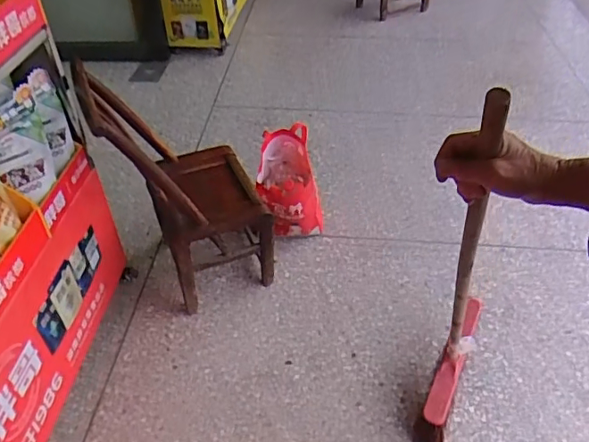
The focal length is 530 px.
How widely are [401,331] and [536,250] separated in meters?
0.57

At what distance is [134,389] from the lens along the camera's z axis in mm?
1409

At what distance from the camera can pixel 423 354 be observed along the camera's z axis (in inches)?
58.11

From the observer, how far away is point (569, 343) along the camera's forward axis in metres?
1.50

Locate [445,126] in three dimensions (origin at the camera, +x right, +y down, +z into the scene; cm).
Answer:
(72.6, -45.6, 256.1)

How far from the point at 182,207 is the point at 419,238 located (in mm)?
844

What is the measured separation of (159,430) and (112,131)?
0.74m

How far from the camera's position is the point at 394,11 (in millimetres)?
2742

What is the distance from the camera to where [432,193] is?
1.97 metres

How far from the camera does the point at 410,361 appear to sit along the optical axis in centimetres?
146.0

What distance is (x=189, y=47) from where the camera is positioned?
106.98 inches

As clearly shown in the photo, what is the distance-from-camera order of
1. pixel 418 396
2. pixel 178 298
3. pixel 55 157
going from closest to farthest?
pixel 55 157
pixel 418 396
pixel 178 298

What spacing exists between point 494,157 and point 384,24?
7.269 feet

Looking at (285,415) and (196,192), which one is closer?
(285,415)

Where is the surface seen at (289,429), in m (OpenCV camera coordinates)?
(-0.012, 0.520, 1.325)

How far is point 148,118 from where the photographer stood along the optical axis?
7.502ft

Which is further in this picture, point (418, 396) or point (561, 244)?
point (561, 244)

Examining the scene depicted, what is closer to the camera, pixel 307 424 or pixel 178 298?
pixel 307 424

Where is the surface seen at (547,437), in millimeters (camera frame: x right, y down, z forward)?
(620, 532, 1307)

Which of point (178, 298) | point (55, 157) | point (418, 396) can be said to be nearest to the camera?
point (55, 157)

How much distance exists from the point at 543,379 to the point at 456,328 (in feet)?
1.89

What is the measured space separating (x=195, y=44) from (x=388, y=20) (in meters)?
0.97

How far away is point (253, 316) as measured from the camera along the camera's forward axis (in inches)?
61.80
